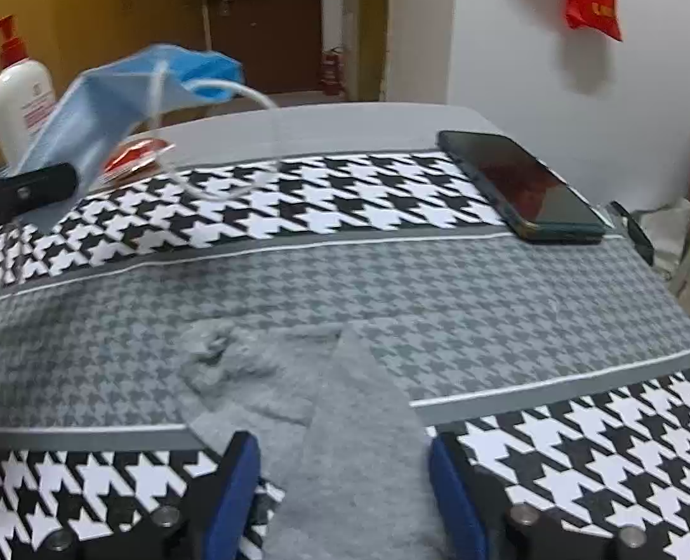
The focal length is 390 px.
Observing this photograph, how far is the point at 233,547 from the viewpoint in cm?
7.3

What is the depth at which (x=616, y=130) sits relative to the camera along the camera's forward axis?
1.21 meters

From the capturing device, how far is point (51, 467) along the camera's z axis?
110mm

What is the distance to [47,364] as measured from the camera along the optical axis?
0.494 feet

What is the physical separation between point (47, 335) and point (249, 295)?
0.12 metres

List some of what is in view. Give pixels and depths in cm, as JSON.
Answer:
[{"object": "grey sock", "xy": [356, 479], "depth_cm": 11.0}, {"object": "phone", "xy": [526, 187], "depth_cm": 25.6}]

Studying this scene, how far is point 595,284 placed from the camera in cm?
19.6

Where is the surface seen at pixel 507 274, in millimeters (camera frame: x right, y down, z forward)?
(88, -5, 198)

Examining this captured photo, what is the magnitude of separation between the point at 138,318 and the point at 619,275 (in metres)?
0.28

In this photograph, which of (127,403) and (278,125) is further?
(278,125)

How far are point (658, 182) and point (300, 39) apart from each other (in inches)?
122.65

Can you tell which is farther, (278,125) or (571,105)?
(571,105)

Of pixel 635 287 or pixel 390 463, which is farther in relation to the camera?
pixel 635 287

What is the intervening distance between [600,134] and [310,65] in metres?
2.87

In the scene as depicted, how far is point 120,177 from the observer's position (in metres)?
0.29

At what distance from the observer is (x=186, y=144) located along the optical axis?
356mm

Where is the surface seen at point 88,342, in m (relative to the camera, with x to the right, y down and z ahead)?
(-0.128, 0.026, 0.162)

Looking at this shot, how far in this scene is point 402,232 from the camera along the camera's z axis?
22.5 centimetres
